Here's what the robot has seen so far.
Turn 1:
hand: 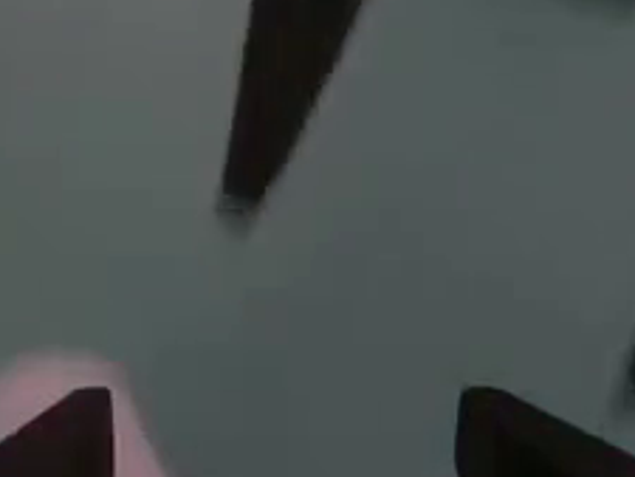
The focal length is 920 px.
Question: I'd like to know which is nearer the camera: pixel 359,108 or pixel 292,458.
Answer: It looks like pixel 292,458 is nearer.

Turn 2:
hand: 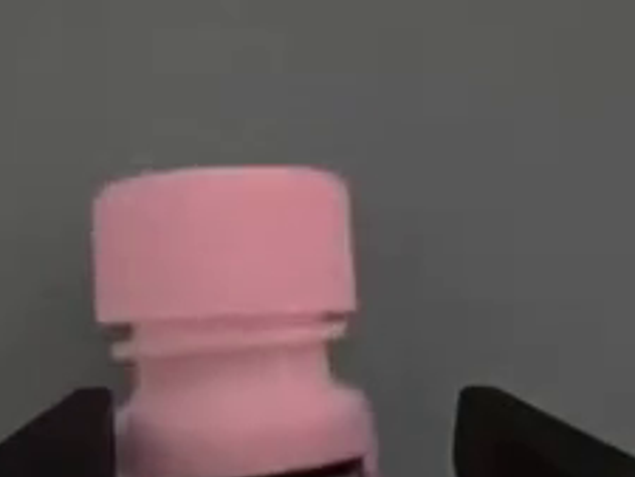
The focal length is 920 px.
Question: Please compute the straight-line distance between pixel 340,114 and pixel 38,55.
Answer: It comes to 5 centimeters.

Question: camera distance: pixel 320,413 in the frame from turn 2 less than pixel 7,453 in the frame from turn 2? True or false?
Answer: false

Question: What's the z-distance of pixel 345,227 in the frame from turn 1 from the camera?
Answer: It's 26 centimeters away.

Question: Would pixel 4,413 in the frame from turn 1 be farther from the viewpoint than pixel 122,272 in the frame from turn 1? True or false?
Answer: false

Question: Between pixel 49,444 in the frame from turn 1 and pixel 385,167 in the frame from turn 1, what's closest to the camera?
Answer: Pixel 49,444 in the frame from turn 1, I think.

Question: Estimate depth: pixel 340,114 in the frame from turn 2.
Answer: 14 centimeters, roughly.

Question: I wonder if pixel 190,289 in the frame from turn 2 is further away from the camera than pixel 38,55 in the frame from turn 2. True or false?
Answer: false

